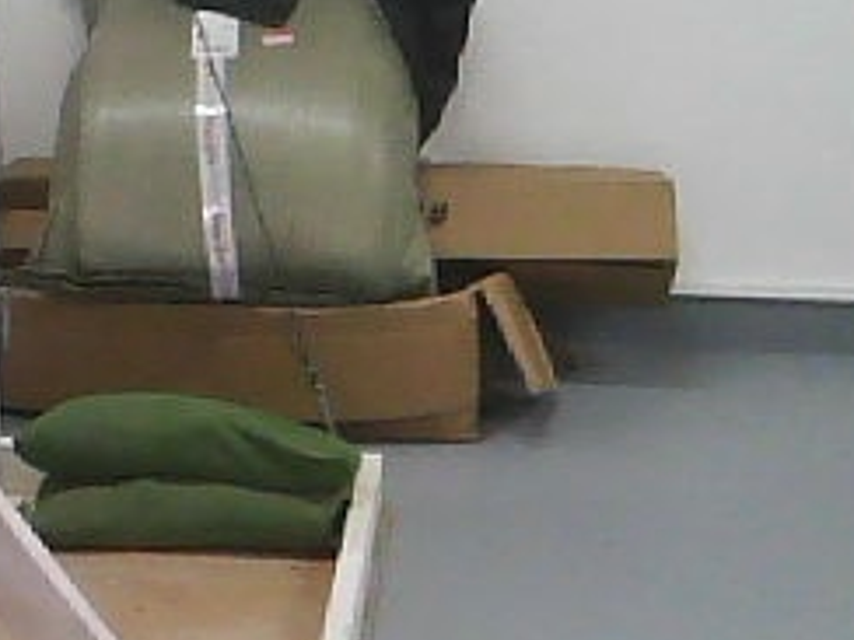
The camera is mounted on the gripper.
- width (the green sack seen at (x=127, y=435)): 0.4 ft
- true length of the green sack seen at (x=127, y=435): 1.5 ft
